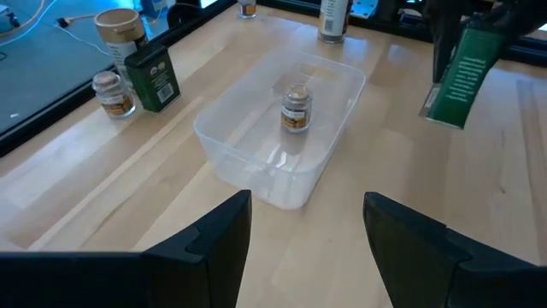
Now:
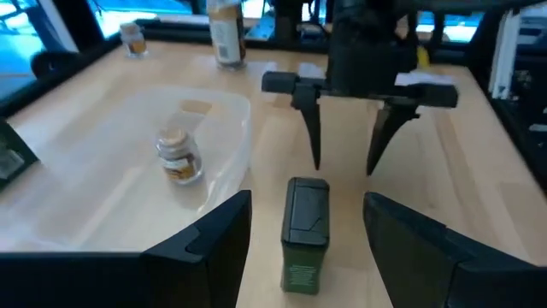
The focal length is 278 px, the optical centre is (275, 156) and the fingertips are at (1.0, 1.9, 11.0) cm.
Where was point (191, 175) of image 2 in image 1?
[302, 126]
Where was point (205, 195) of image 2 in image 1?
[305, 144]
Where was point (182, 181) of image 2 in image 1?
[293, 129]
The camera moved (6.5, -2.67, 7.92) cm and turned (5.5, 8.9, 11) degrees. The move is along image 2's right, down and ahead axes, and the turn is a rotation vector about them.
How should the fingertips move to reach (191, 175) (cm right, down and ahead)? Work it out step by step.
In image 1: (302, 126)
Lens distortion: small
With the camera's turn undone = (302, 126) rotated by (-5.5, -8.9, -11) degrees = (255, 152)
Shift in x = 255 - 191 = 64 px
Pixels from centre = 255 - 275 = -20 px
Depth = (focal length * move right - pixels from centre * move ahead) / shift = (278 * 6.5 - (-20) * 7.92) / 64 = (1807 - (-158.4)) / 64 = 1965.4 / 64 = 30.7 cm
Right of the camera: about -9.5 cm
Down from the camera: about 2.1 cm
From the fingertips = (right, down, depth) - fingertips = (-9.5, 2.1, 30.7) - (1.0, 1.9, 11.0) = (-10.5, 0.2, 19.7) cm
Would the fingertips close on that exact spot? no
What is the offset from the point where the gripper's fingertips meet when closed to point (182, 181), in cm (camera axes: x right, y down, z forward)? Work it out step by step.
In image 1: (293, 129)
Lens distortion: small
With the camera's turn undone = (293, 129) rotated by (-5.5, -8.9, -11) degrees = (247, 157)
Shift in x = 247 - 182 = 65 px
Pixels from centre = 247 - 275 = -28 px
Depth = (focal length * move right - pixels from centre * move ahead) / shift = (278 * 6.5 - (-28) * 7.92) / 65 = (1807 - (-221.76)) / 65 = 2028.76 / 65 = 31.2 cm
Right of the camera: about -10.6 cm
Down from the camera: about 2.8 cm
From the fingertips = (right, down, depth) - fingertips = (-10.6, 2.8, 31.2) - (1.0, 1.9, 11.0) = (-11.6, 0.9, 20.2) cm
Would the fingertips close on that exact spot? no
